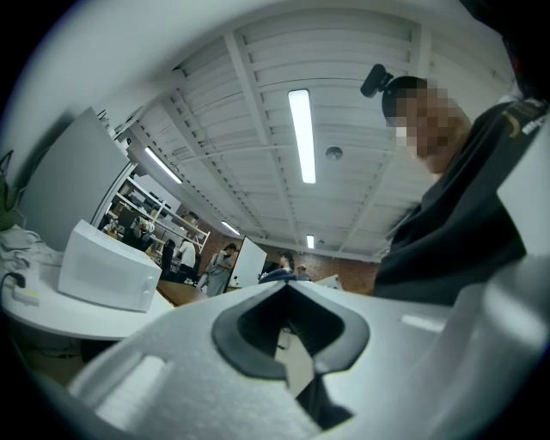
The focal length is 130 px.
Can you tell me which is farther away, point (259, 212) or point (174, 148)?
point (259, 212)

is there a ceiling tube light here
yes

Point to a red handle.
red handle not found

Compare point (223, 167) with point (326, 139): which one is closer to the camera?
point (326, 139)

